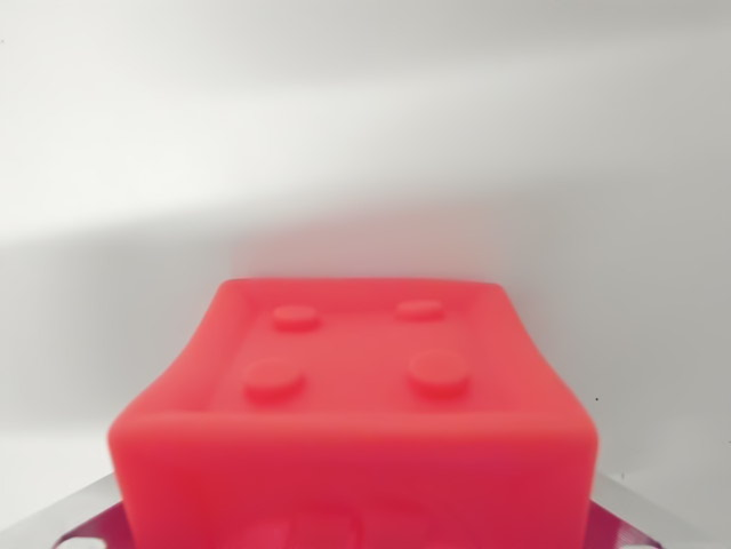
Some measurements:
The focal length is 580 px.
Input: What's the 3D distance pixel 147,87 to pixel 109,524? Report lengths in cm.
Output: 7.2 cm or so.
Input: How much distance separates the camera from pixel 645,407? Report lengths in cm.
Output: Roughly 12.2 cm from the viewpoint.
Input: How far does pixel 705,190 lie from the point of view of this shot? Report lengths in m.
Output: Looks like 0.108 m.
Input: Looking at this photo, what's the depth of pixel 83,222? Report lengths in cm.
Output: I'd estimate 11.1 cm.
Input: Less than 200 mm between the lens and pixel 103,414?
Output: yes
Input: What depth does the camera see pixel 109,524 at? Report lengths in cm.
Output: 8.2 cm or so.
